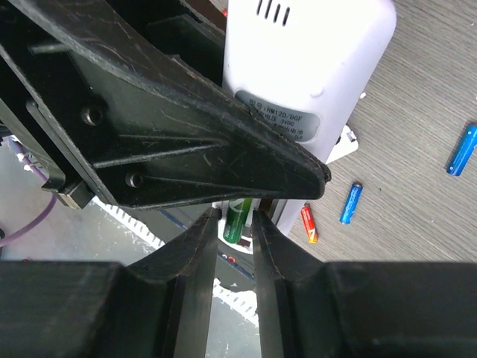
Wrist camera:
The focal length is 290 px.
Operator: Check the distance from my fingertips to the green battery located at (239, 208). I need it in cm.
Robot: About 1.8 cm.
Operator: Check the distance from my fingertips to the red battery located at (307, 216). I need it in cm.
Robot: About 17.4 cm.
